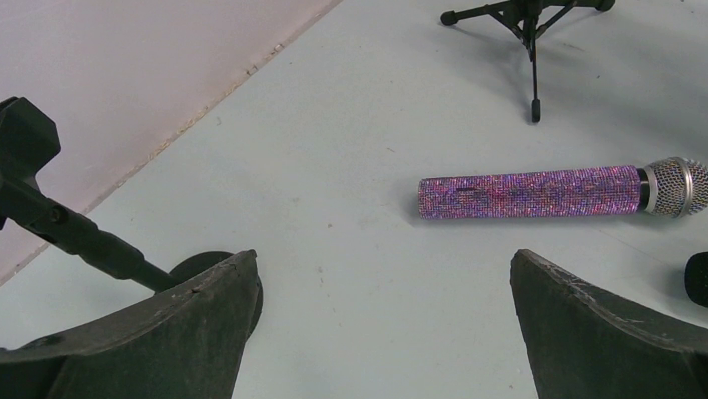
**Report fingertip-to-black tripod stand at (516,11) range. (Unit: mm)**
about 394 mm

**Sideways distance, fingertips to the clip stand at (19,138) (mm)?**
left: 204 mm

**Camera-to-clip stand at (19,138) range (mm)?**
about 237 mm

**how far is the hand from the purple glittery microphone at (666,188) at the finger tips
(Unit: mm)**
about 292 mm

